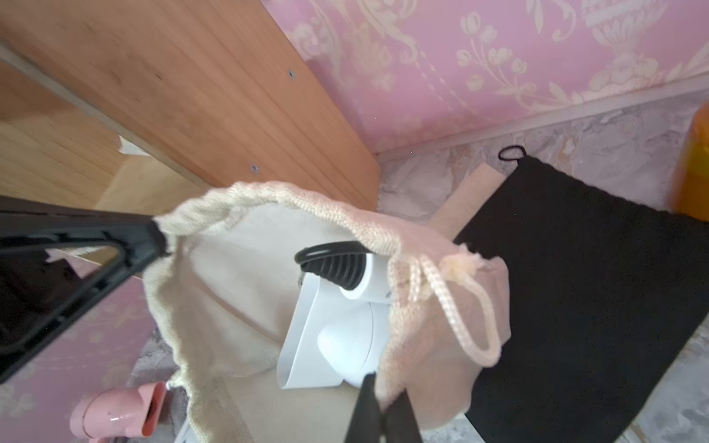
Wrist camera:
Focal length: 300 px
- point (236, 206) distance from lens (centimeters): 13
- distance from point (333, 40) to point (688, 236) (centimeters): 41
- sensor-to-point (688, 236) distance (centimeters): 22
